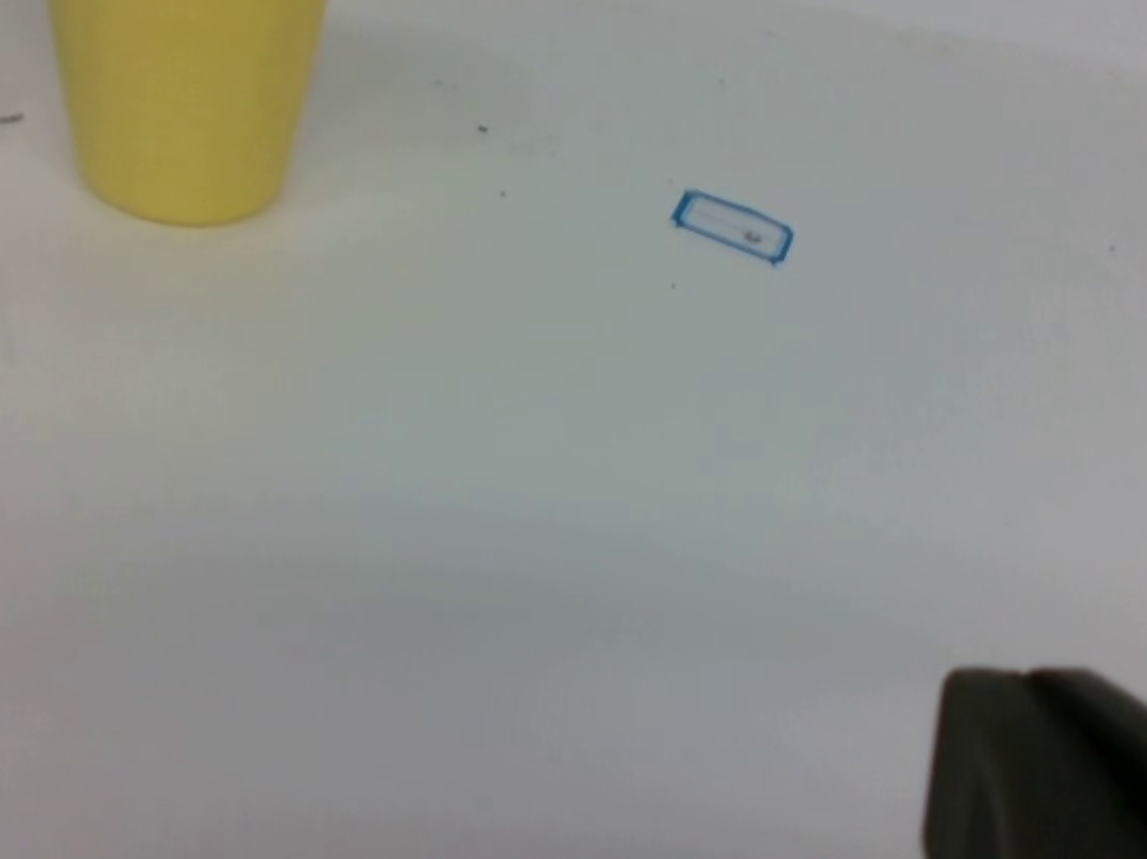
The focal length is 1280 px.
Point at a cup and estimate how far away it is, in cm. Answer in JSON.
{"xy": [187, 54], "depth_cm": 29.6}
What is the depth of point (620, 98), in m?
0.426
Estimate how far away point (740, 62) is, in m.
0.461
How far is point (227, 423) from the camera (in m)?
0.290
